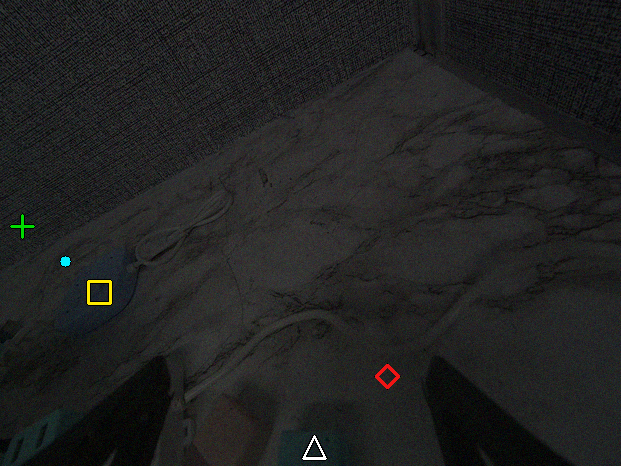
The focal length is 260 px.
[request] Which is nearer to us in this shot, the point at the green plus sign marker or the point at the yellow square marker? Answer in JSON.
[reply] {"result": "point at the yellow square marker"}
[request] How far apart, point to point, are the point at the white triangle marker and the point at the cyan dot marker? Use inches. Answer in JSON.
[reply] {"result_in": 23.3}
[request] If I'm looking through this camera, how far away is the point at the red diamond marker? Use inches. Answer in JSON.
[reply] {"result_in": 7.2}
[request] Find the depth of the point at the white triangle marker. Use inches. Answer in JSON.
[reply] {"result_in": 6.1}
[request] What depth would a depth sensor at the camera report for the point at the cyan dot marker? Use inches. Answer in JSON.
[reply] {"result_in": 19.3}
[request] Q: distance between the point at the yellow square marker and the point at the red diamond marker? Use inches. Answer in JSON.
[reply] {"result_in": 14.0}
